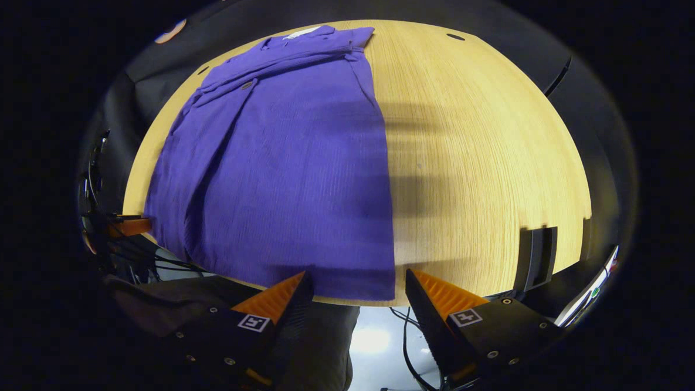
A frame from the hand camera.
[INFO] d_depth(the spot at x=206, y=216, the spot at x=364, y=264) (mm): 26
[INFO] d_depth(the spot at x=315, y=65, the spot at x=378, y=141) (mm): 56
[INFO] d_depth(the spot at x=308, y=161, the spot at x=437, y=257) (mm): 36
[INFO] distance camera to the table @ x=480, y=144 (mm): 154
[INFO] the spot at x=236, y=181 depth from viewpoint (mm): 173
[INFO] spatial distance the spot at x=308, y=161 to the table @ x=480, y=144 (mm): 176
